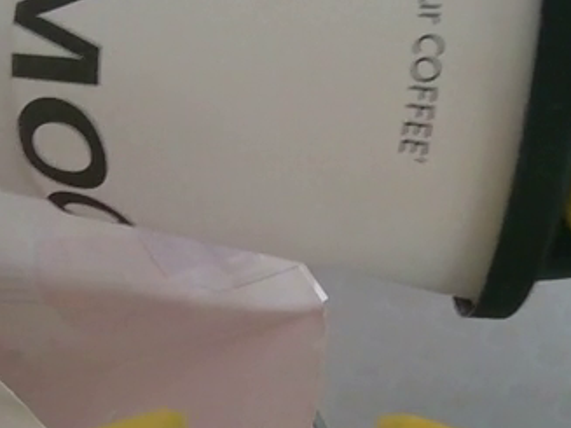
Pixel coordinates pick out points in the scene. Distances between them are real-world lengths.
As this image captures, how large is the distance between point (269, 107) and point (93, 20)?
0.117 feet

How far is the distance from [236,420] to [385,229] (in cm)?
12.9

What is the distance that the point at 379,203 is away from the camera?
112mm

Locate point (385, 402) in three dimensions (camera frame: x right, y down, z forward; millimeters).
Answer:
(108, 206, 741)

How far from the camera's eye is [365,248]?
0.390ft

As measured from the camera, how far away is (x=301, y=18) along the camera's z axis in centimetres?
10.9

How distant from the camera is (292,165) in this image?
0.373 ft

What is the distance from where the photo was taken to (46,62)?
12.2 cm

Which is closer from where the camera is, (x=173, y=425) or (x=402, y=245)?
(x=173, y=425)

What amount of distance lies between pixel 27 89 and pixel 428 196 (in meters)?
0.074

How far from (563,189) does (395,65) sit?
1.23 inches

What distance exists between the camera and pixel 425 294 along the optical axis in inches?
26.63

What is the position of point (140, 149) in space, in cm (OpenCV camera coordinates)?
(-2.6, -1.1, 12.1)

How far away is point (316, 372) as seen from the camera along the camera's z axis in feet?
0.737

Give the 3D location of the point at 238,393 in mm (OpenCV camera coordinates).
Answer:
(-16, 60, 224)

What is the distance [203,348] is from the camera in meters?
0.227

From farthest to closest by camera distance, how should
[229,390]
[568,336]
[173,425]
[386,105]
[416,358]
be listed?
[416,358]
[568,336]
[229,390]
[386,105]
[173,425]

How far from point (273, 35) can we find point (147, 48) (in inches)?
0.88

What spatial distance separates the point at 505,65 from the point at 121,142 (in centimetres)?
6.6

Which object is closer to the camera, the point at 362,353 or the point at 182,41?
the point at 182,41

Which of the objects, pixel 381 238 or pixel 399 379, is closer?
pixel 381 238

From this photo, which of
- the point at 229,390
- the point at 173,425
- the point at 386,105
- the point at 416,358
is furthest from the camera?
the point at 416,358

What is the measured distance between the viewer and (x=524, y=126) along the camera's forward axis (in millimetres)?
100
